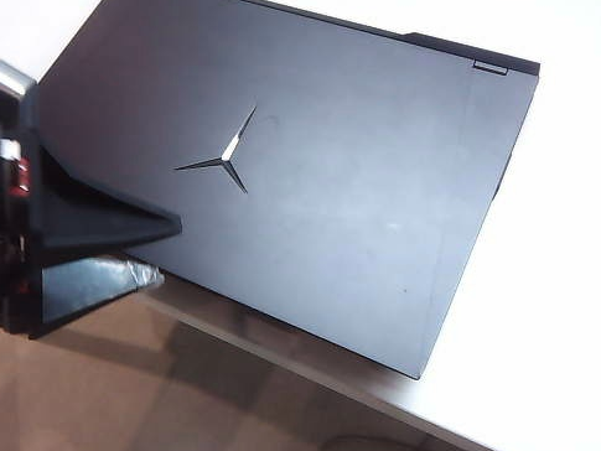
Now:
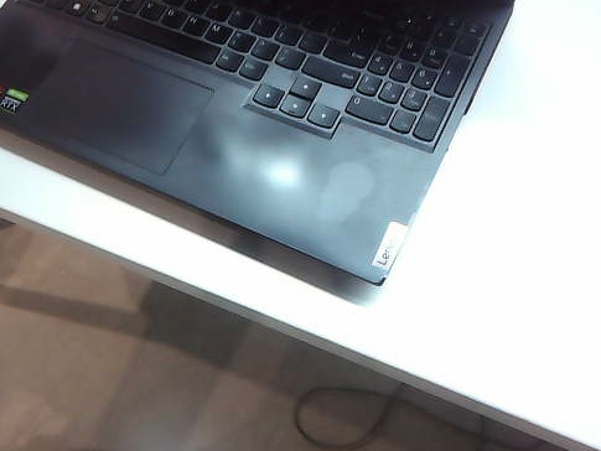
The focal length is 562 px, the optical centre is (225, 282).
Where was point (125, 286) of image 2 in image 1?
[152, 326]
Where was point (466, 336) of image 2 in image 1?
[493, 391]
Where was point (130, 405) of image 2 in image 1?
[152, 445]
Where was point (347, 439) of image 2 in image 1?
out of view
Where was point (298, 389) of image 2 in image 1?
[321, 436]
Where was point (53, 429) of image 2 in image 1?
out of view
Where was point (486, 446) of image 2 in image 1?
out of view
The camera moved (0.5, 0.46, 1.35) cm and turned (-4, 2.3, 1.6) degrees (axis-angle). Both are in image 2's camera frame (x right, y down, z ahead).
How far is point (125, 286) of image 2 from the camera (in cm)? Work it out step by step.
Same point in image 1: (152, 326)
Lens distortion: small
With the camera's turn undone = (152, 326) rotated by (4, -2.3, -1.6) degrees = (130, 289)
Shift in x = 130 − 125 = 5 px, too small to triangulate
Estimated depth ≈ 119.7 cm
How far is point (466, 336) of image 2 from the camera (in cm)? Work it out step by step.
Same point in image 1: (493, 391)
Lens distortion: small
With the camera's turn undone = (493, 391) rotated by (4, -2.3, -1.6) degrees = (466, 342)
Shift in y = 342 − 336 = 6 px, too small to triangulate
Estimated depth ≈ 34.0 cm
